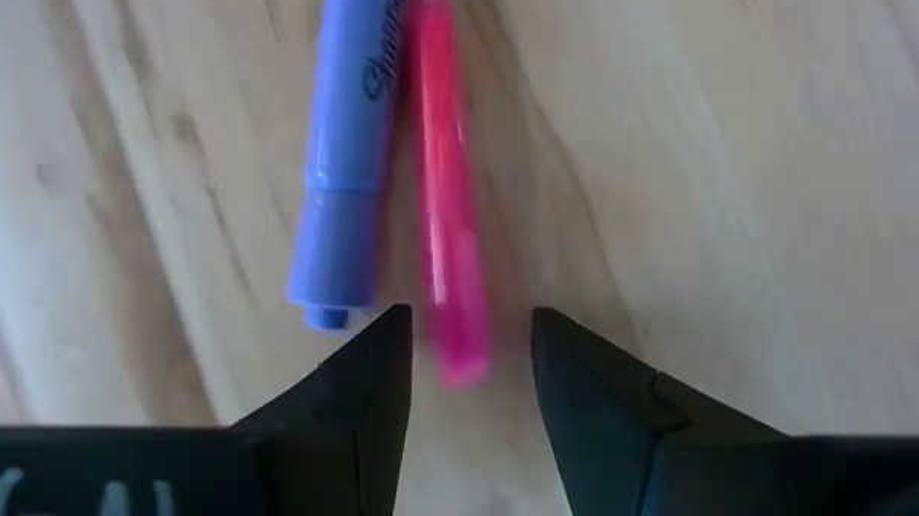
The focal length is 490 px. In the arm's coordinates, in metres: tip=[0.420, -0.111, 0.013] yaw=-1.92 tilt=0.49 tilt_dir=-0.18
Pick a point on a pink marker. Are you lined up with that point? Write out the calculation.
Pink marker: pixel (457, 327)
Where the gripper would land: (481, 333)
Gap right in the image ≈ -0.005 m
Gap up in the image ≈ 0.002 m
Image right, in the arm's axes = (cos(yaw), sin(yaw)) = (cos(-1.92), sin(-1.92)) = (-0.342, -0.940)
Image up, in the arm's axes = (-sin(yaw), cos(yaw)) = (0.940, -0.342)
Move = gap right * image right + gap up * image up = -0.005 * (-0.342, -0.940) + 0.002 * (0.940, -0.342) = (0.004, 0.004) m
New position = tip + move = (0.420, -0.111) + (0.004, 0.004) = (0.424, -0.107) m
Distance to move = sqrt(0.004^2 + 0.004^2) = 0.006 m
Lined up (within 0.02 m)? 0.006 < 0.02, so yes
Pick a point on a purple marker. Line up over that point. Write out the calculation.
Purple marker: pixel (333, 267)
Where the gripper would land: (481, 333)
Gap right in the image ≈ -0.029 m
Gap up in the image ≈ 0.014 m
Image right, in the arm's axes = (cos(yaw), sin(yaw)) = (cos(-1.92), sin(-1.92)) = (-0.342, -0.940)
Image up, in the arm's axes = (-sin(yaw), cos(yaw)) = (0.940, -0.342)
Move = gap right * image right + gap up * image up = -0.029 * (-0.342, -0.940) + 0.014 * (0.940, -0.342) = (0.023, 0.022) m
New position = tip + move = (0.420, -0.111) + (0.023, 0.022) = (0.443, -0.089) m
Distance to move = sqrt(0.023^2 + 0.022^2) = 0.032 m
Lined up already (within 0.02 m)? 0.032 >= 0.02, so no
